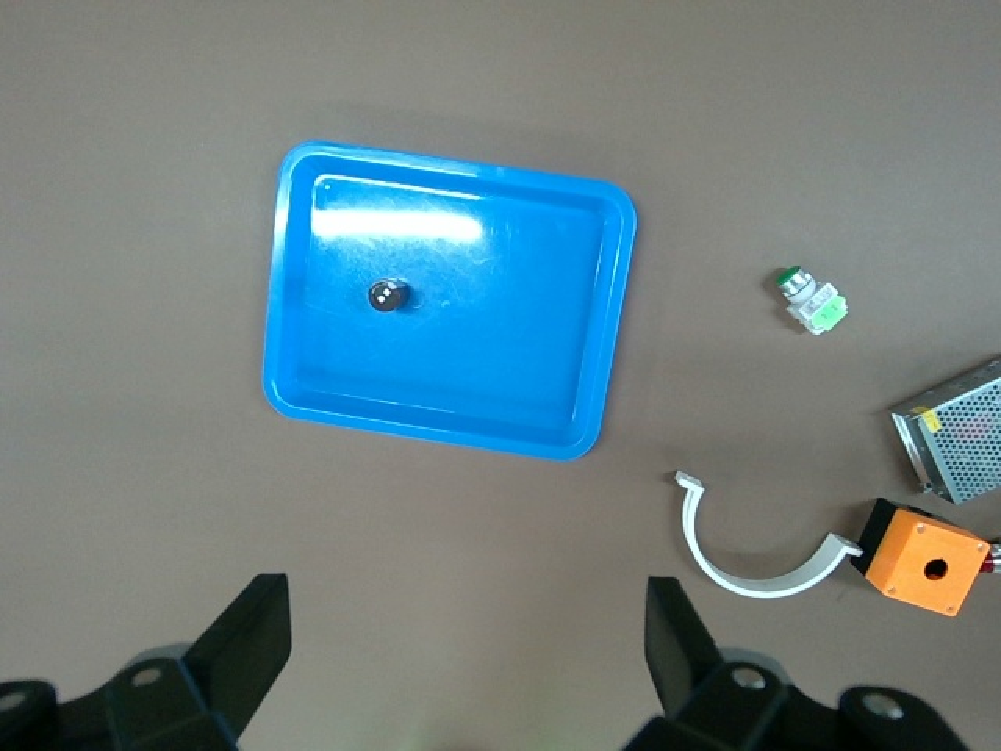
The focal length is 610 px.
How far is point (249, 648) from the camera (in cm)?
12.8
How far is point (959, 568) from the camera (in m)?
0.56
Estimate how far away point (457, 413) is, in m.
0.62
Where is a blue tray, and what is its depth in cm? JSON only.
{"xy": [509, 258], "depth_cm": 58.9}
